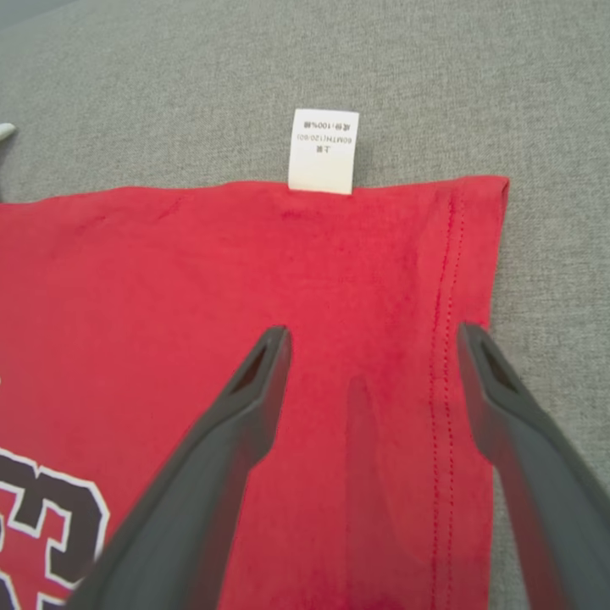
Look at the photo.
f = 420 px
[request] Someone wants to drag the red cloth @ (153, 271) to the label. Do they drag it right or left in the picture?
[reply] right
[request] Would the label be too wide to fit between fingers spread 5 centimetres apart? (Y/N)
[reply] N
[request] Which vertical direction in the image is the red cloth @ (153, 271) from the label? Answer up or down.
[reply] down
